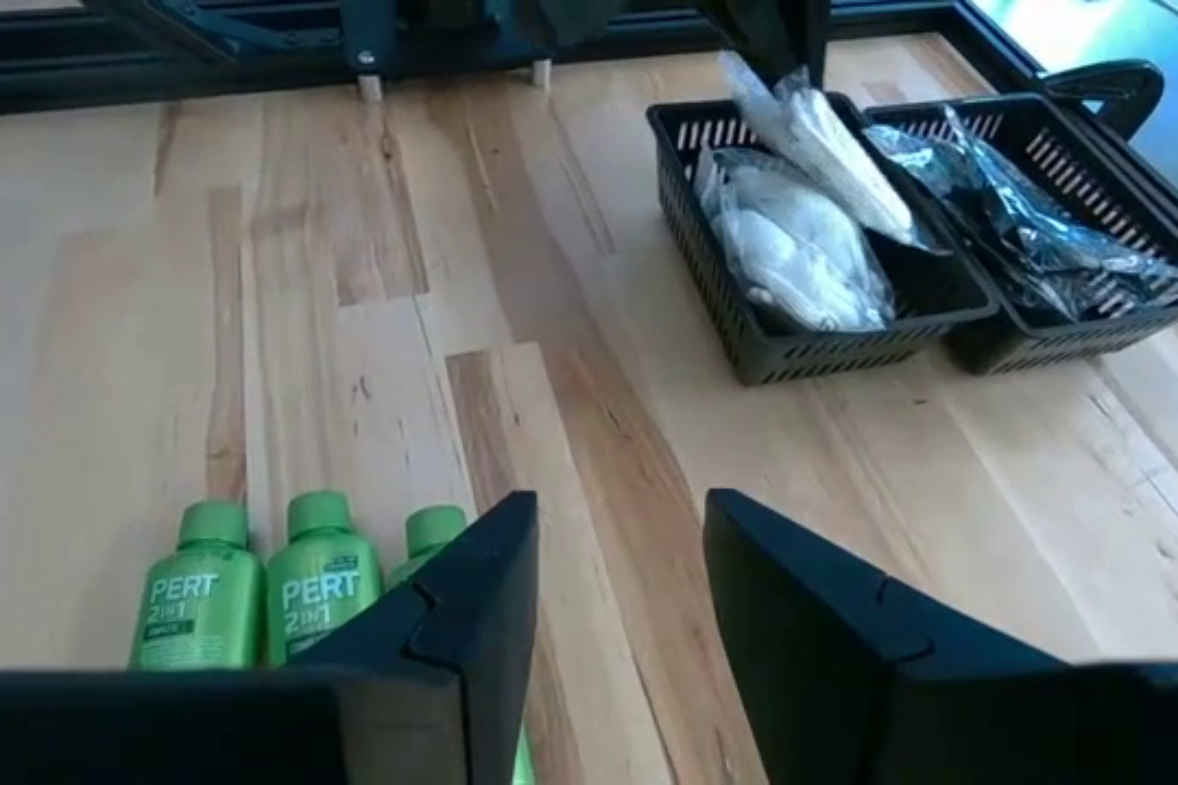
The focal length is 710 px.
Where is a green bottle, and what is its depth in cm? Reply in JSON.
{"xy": [199, 602], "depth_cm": 23.0}
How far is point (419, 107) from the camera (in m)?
0.427
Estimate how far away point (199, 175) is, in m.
0.380
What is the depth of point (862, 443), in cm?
31.4
